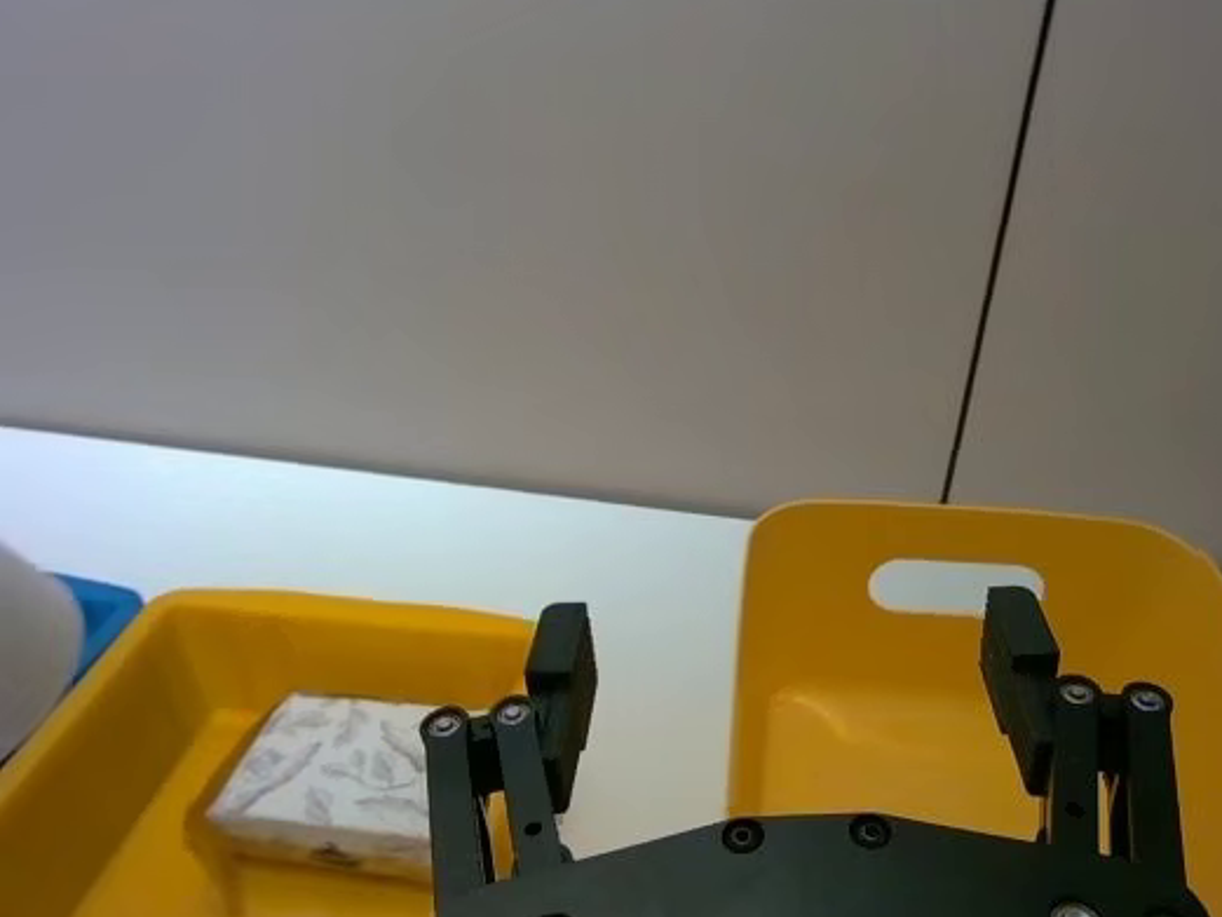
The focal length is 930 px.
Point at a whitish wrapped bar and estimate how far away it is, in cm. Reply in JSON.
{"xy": [317, 772], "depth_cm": 34.5}
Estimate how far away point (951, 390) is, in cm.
50.5
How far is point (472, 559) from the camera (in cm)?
52.2
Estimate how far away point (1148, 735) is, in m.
0.147
